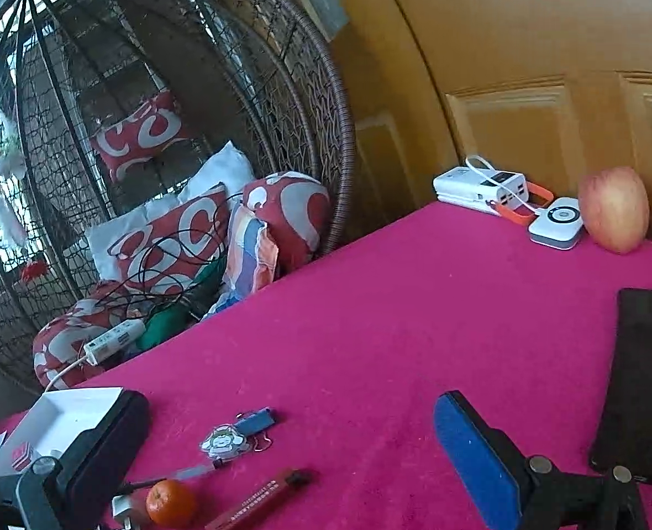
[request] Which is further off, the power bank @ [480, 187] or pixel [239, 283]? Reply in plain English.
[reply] Of the power bank @ [480, 187] and pixel [239, 283], the one with the larger depth is pixel [239, 283].
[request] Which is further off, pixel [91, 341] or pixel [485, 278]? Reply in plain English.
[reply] Of pixel [91, 341] and pixel [485, 278], the one with the larger depth is pixel [91, 341].
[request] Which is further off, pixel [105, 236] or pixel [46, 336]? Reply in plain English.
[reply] Of pixel [105, 236] and pixel [46, 336], the one with the larger depth is pixel [105, 236].
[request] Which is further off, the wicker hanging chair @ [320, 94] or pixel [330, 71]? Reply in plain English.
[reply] Of the wicker hanging chair @ [320, 94] and pixel [330, 71], the one with the larger depth is the wicker hanging chair @ [320, 94].
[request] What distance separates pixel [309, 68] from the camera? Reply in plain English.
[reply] The photo places pixel [309, 68] at a depth of 58.9cm.
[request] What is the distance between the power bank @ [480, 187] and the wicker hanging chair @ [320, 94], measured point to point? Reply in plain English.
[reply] The estimated distance from the wicker hanging chair @ [320, 94] to the power bank @ [480, 187] is 35.9cm.
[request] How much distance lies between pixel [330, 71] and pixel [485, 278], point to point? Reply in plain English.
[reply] The vector from pixel [330, 71] to pixel [485, 278] has a length of 41.3cm.
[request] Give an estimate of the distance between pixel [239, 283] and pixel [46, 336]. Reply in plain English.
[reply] A string stretched from pixel [239, 283] to pixel [46, 336] would measure 43.9cm.
